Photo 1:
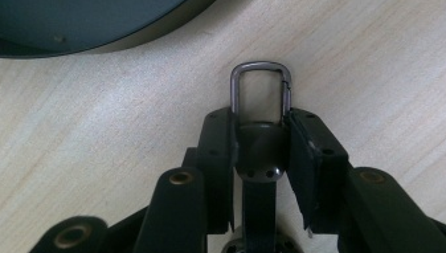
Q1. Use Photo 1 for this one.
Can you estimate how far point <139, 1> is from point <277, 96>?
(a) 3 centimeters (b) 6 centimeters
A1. b

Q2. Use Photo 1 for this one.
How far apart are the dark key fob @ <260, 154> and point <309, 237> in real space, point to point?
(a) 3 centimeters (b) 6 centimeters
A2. b

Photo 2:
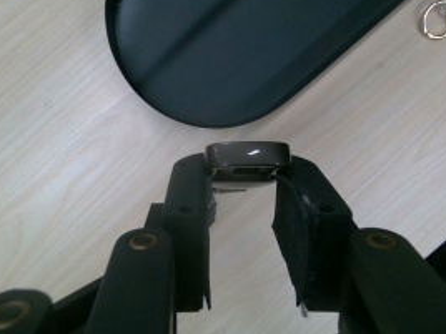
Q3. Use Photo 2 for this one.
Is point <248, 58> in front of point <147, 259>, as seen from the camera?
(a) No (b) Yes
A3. a

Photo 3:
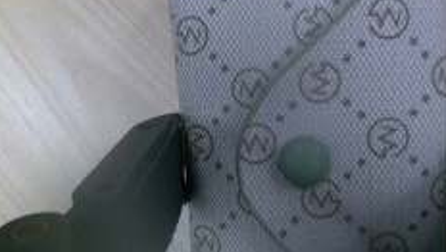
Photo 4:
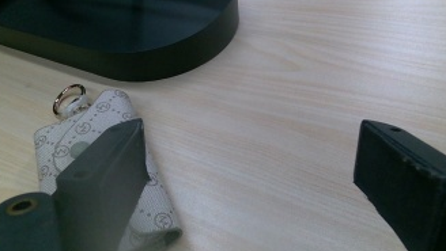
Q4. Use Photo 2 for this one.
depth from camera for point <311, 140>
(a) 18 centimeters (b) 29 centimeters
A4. b

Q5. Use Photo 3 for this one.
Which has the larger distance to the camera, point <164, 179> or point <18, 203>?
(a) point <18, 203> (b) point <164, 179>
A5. a

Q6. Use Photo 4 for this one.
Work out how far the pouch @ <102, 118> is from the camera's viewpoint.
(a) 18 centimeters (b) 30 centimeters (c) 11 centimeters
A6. a

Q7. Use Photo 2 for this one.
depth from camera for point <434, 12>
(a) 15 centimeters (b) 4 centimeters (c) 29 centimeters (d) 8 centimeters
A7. c

